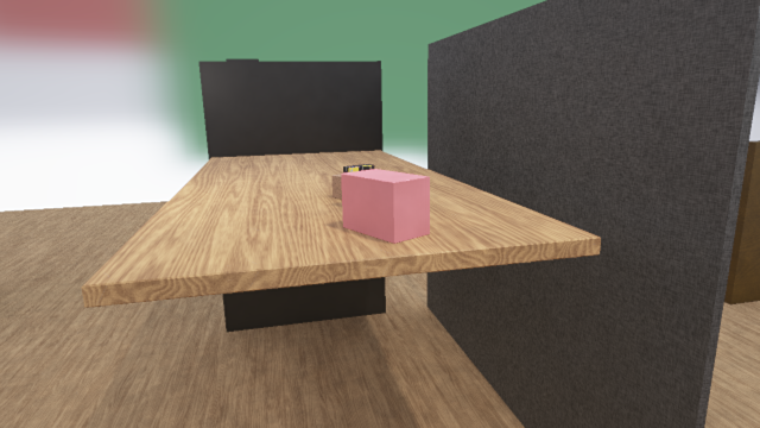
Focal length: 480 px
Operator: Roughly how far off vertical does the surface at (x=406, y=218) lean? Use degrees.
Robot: 0 degrees
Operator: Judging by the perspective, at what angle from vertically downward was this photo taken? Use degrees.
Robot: 77 degrees
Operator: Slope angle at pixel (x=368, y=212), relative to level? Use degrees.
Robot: 90 degrees
